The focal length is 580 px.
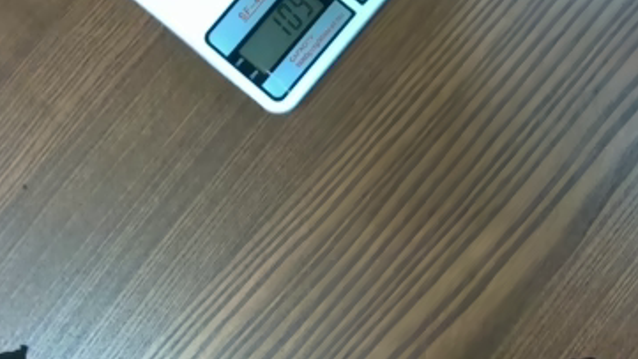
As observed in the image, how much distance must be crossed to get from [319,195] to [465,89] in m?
0.106

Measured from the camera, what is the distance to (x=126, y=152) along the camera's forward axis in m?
0.331

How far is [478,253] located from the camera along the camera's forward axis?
1.087ft

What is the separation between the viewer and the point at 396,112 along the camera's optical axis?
0.335m

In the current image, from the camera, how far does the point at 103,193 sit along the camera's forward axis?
329mm

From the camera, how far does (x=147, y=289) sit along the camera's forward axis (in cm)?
32.6

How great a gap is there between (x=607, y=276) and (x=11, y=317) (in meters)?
0.343

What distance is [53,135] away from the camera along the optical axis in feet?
1.085

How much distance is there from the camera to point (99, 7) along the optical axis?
336 mm

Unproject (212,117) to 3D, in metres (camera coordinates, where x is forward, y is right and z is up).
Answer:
(0.333, -0.062, 0.036)

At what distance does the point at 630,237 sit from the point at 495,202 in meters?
0.082

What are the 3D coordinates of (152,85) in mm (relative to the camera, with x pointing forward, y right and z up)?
(334, -97, 55)

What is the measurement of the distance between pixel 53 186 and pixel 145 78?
8.2 centimetres

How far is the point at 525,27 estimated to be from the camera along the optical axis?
0.340 metres

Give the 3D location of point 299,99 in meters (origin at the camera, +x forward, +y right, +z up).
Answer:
(0.321, -0.011, 0.044)

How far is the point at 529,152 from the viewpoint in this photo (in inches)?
13.21

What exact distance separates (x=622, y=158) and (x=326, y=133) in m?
0.175

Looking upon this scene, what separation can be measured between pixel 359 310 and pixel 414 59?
14.9cm
